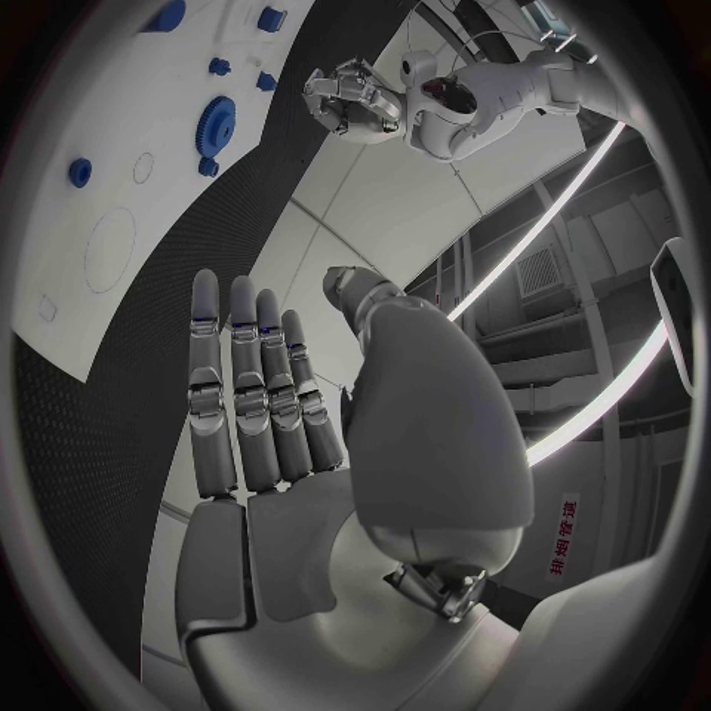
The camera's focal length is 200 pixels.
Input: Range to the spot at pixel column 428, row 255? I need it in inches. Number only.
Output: 64.8
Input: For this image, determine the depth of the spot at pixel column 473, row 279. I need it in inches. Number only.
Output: 114.5
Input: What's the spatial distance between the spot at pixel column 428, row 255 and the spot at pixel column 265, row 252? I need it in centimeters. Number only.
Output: 144.0
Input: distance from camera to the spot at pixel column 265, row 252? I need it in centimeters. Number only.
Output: 154.8
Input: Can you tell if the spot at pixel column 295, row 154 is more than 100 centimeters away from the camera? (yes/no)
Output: No
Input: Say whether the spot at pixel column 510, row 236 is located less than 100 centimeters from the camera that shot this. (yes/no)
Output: No
